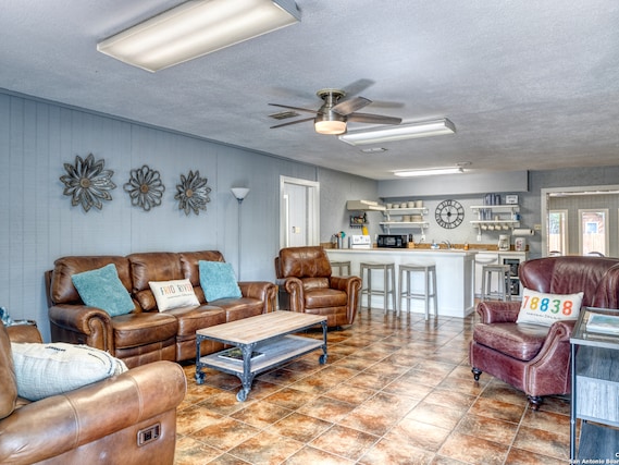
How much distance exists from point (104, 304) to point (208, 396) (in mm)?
1277

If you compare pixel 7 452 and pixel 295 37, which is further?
pixel 295 37

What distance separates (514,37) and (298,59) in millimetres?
1325

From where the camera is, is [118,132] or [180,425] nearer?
[180,425]

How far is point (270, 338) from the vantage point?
3.20m

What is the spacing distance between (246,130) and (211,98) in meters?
1.15

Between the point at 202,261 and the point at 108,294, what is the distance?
46.3 inches

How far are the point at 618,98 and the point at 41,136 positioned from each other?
5.06 meters

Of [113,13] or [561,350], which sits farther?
[561,350]

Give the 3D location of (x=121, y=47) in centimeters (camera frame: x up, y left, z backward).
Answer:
(110, 112, -245)

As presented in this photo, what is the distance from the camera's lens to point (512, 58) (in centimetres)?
270

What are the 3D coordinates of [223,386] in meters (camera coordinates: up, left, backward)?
(-1.25, 0.70, -3.33)

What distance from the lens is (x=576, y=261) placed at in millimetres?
3317

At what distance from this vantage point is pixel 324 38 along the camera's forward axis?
244 centimetres

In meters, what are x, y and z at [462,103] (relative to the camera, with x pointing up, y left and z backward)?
(1.16, -1.39, -3.68)

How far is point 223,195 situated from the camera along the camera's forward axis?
551 centimetres

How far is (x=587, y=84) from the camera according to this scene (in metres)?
3.16

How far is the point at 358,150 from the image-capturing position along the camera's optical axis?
5.80 metres

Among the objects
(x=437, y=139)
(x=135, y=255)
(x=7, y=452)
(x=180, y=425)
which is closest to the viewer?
(x=7, y=452)

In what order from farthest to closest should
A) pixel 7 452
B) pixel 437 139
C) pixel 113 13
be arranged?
pixel 437 139, pixel 113 13, pixel 7 452

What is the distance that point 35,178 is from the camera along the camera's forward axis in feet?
11.9

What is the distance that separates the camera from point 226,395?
10.2 feet

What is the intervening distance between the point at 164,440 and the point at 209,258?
3.23 m
